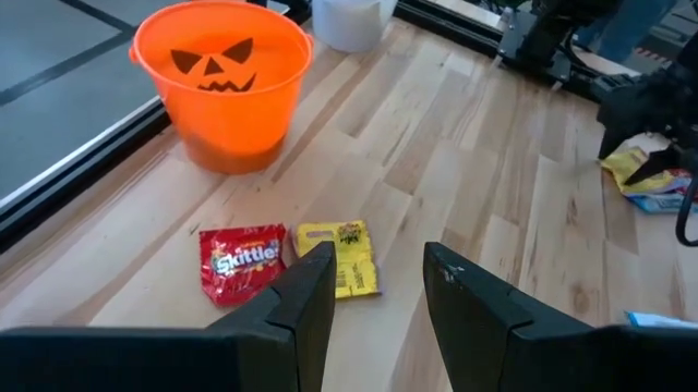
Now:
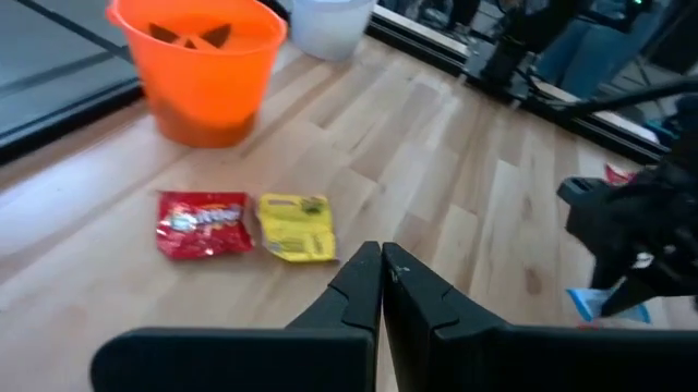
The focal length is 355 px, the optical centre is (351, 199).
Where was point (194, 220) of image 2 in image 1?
[235, 261]
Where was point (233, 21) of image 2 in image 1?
[255, 34]
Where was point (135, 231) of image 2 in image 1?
[181, 276]
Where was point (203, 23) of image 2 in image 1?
[223, 41]
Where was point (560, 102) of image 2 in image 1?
[607, 79]
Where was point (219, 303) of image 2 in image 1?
hidden
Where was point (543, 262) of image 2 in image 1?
[590, 274]
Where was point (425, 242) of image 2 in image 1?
hidden
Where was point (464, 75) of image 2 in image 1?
[499, 57]
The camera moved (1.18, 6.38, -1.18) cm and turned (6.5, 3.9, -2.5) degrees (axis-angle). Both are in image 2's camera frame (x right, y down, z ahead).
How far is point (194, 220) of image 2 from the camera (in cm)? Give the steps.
Same point in image 1: (235, 261)
Lens distortion: small
Corrected for the turn = (235, 261) rotated by (-6.5, -3.9, 2.5) degrees = (200, 300)
Parallax in y = 300 − 220 = 80 px
Pixels from centre = 300 − 199 = 101 px
Depth = (focal length × move down − pixels from centre × move ahead) ÷ parallax = (355 × 6.38 − 101 × (-1.18)) ÷ 80 = (2264.9 − (-119.18)) ÷ 80 = 2384.08 ÷ 80 = 29.8 cm
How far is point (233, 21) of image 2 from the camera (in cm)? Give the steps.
Same point in image 1: (255, 34)
Lens distortion: small
Corrected for the turn = (255, 34) rotated by (-6.5, -3.9, 2.5) degrees = (240, 74)
Parallax in y = 74 − 21 = 53 px
Pixels from centre = 74 − 199 = -125 px
Depth = (focal length × move down − pixels from centre × move ahead) ÷ parallax = (355 × 6.38 − (-125) × (-1.18)) ÷ 53 = (2264.9 − 147.5) ÷ 53 = 2117.4 ÷ 53 = 40.0 cm
